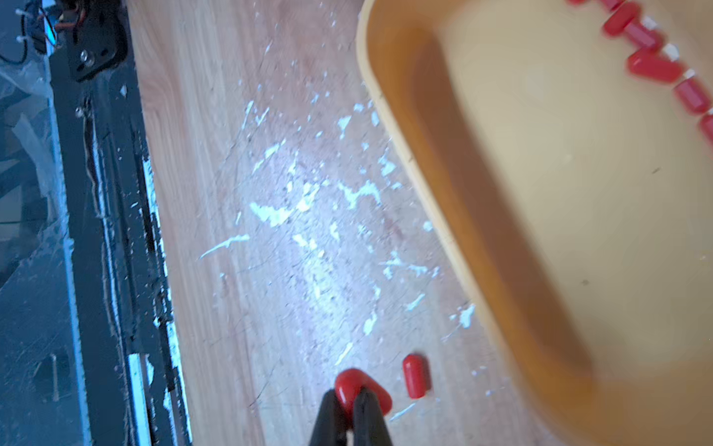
the loose sleeve near (415,375) camera distance = 210 mm
the spot at (540,430)/the spot at (54,279) closer to camera = the spot at (540,430)
the spot at (29,389) depth value = 336 mm
